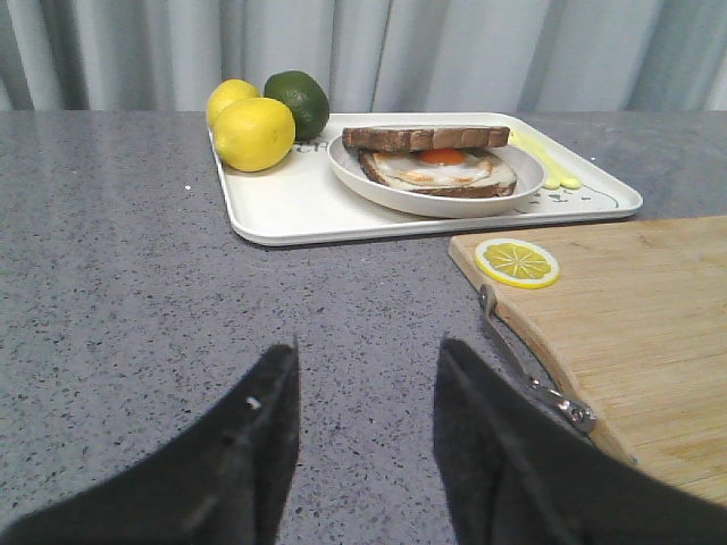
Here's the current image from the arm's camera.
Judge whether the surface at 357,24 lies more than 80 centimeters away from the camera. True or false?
False
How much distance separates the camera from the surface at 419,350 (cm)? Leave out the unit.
32.9
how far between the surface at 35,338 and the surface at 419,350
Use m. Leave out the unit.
0.214
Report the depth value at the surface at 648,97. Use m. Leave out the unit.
0.868
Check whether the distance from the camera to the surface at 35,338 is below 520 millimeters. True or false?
True
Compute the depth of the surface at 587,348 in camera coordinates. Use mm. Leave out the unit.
320
